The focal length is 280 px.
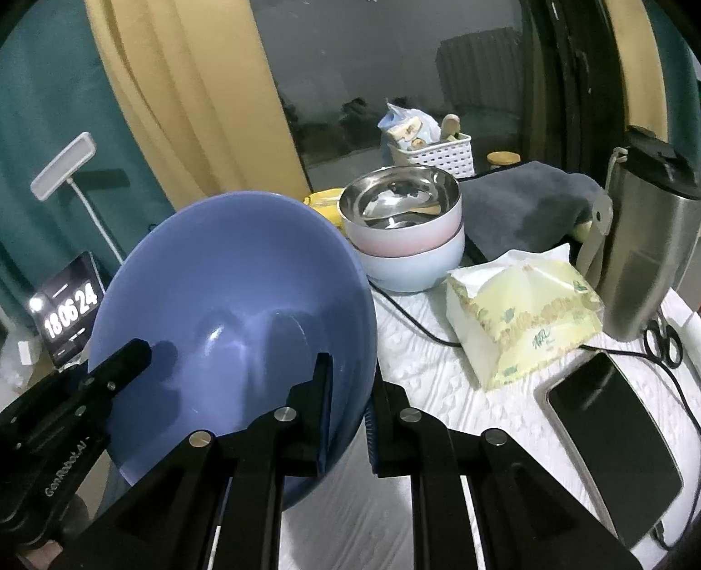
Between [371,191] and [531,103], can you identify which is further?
[531,103]

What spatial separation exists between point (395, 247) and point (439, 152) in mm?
182

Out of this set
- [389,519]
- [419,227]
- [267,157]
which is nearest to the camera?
[389,519]

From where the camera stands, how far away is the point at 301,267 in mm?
164

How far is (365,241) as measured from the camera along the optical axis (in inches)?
9.37

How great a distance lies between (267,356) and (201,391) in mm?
54

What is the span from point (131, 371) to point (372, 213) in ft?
0.831

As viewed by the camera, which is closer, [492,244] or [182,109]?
[492,244]

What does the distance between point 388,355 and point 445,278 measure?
0.302ft

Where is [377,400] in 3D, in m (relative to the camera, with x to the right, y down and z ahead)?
(0.009, 0.037, 0.084)

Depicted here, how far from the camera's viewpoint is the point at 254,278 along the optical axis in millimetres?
180

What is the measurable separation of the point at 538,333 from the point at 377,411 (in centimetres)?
15.8

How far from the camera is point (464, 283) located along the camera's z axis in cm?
19.9

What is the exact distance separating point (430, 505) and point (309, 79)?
686mm

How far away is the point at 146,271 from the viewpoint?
14.6 centimetres

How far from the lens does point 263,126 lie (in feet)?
1.095

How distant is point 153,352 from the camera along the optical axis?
0.490 feet

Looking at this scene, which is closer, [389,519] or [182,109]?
[389,519]

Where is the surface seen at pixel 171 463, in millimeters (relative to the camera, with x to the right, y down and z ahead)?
(-46, 46, 50)

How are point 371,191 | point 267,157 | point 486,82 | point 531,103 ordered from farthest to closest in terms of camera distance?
1. point 531,103
2. point 486,82
3. point 267,157
4. point 371,191

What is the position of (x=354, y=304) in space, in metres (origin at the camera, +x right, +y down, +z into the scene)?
(0.002, 0.009, 0.124)

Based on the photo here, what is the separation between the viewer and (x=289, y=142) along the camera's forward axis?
367 mm

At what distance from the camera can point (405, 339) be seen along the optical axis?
250 mm
